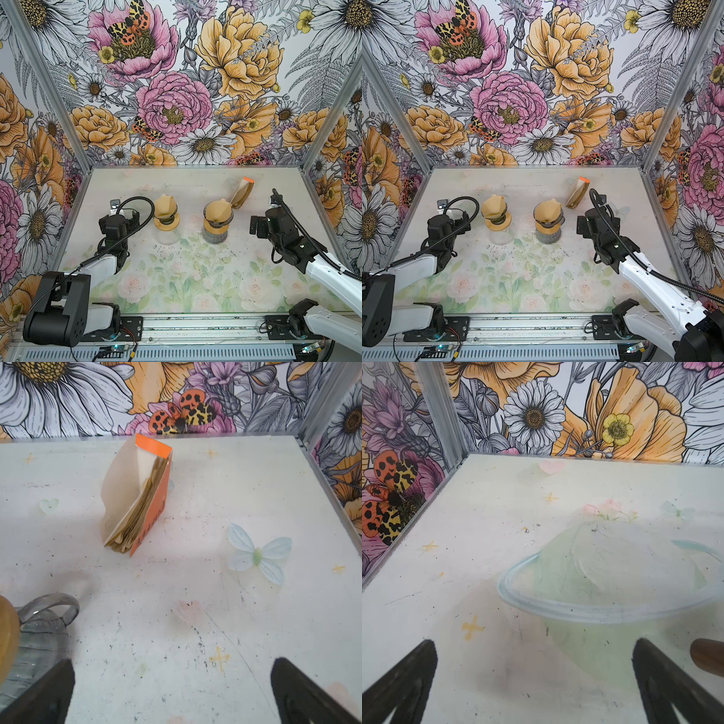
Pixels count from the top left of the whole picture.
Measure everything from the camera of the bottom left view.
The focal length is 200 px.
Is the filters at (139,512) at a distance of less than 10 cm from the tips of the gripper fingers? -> No
